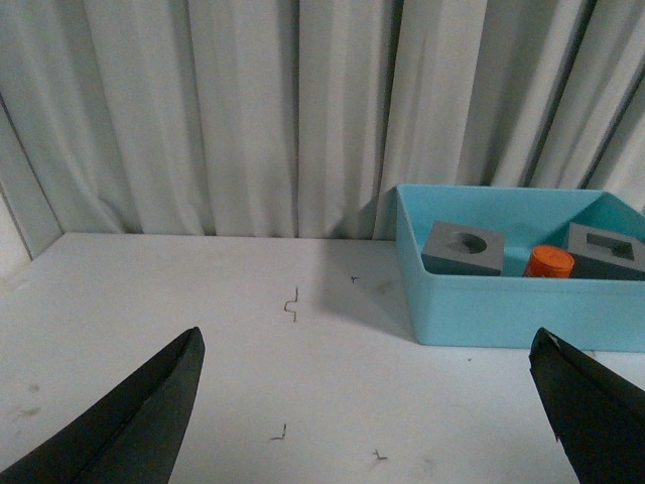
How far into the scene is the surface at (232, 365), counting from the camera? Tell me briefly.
Its depth is about 0.432 m.

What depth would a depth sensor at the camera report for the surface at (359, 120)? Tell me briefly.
The camera is 0.543 m from the surface at (359, 120).

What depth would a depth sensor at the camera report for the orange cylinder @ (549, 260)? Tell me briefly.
Approximately 0.453 m.

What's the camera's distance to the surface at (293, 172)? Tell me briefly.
The depth is 0.594 m.

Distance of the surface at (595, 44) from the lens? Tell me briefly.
It's 0.491 m away.

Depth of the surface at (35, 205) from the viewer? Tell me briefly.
It's 0.601 m away.

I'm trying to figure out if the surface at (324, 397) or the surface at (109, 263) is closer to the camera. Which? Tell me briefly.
the surface at (324, 397)

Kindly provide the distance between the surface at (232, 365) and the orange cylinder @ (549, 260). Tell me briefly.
My estimate is 0.372 m.

